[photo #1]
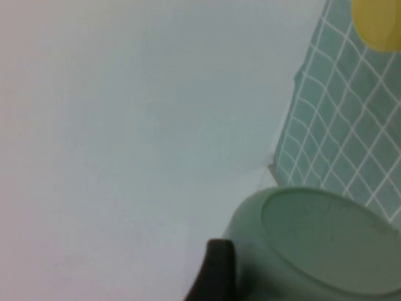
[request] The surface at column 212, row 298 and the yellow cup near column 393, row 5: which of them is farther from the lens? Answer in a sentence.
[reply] Checking the surface at column 212, row 298 against the yellow cup near column 393, row 5, the farther from the camera turns out to be the yellow cup near column 393, row 5.
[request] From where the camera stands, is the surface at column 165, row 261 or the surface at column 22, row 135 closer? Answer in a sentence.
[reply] Between the surface at column 165, row 261 and the surface at column 22, row 135, the lens is nearest to the surface at column 22, row 135.
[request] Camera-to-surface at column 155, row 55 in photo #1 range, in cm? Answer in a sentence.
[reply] The camera sees the surface at column 155, row 55 in photo #1 at a depth of 53.6cm.
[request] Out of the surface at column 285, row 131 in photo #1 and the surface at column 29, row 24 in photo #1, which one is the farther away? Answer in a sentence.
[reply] Of the pair the surface at column 285, row 131 in photo #1 and the surface at column 29, row 24 in photo #1, the one farther out is the surface at column 285, row 131 in photo #1.
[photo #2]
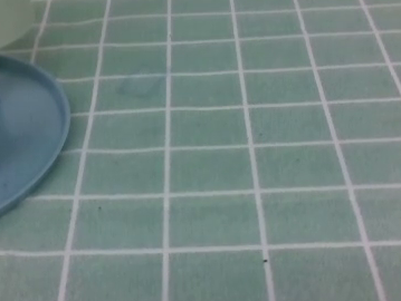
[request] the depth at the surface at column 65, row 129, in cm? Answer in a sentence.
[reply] Measured from the camera, the surface at column 65, row 129 is 36.0cm away.
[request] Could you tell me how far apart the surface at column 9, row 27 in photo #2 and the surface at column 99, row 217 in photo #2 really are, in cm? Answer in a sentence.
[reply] Measured in 3D, the distance from the surface at column 9, row 27 in photo #2 to the surface at column 99, row 217 in photo #2 is 10.8cm.
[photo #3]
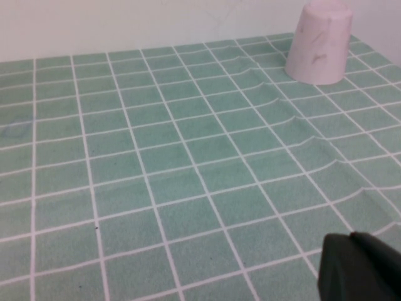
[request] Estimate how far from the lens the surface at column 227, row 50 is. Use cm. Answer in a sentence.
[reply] The surface at column 227, row 50 is at a depth of 51.3cm.
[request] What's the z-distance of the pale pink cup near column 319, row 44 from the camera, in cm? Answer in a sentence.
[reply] Judging by eye, the pale pink cup near column 319, row 44 is 43.2cm from the camera.
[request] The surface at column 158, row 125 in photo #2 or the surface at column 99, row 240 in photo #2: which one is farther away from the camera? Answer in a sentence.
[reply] Measured from the camera, the farther of the surface at column 158, row 125 in photo #2 and the surface at column 99, row 240 in photo #2 is the surface at column 158, row 125 in photo #2.
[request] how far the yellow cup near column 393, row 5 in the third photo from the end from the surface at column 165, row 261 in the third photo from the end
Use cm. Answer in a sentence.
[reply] distance from the yellow cup near column 393, row 5 in the third photo from the end to the surface at column 165, row 261 in the third photo from the end is roughly 85.8cm
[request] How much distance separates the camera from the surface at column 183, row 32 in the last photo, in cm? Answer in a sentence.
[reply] The surface at column 183, row 32 in the last photo lies at roughly 51.0cm from the camera.
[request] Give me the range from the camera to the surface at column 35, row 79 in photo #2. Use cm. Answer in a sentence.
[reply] The scene depth at the surface at column 35, row 79 in photo #2 is 40.4cm.
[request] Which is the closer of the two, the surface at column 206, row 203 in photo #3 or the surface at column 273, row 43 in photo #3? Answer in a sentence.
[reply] Between the surface at column 206, row 203 in photo #3 and the surface at column 273, row 43 in photo #3, the one closer to the camera is the surface at column 206, row 203 in photo #3.
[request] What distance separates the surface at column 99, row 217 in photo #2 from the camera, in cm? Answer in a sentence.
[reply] The camera is separated from the surface at column 99, row 217 in photo #2 by 31.8cm.
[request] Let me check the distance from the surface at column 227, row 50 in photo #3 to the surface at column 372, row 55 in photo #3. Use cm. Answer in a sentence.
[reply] The segment joining the surface at column 227, row 50 in photo #3 and the surface at column 372, row 55 in photo #3 has a length of 19.6cm.
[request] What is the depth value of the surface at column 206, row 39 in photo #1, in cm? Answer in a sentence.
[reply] From where the picture was taken, the surface at column 206, row 39 in photo #1 is about 55.1cm away.
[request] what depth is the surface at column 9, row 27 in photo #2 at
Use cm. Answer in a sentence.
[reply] The surface at column 9, row 27 in photo #2 has a depth from the camera of 33.8cm.
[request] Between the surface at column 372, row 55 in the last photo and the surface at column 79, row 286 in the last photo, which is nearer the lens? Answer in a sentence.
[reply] Looking at the surface at column 79, row 286 in the last photo and the surface at column 372, row 55 in the last photo, the camera sits closer to the surface at column 79, row 286 in the last photo.
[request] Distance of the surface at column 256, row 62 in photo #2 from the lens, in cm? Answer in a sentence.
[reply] The distance from the camera to the surface at column 256, row 62 in photo #2 is 42.1cm.
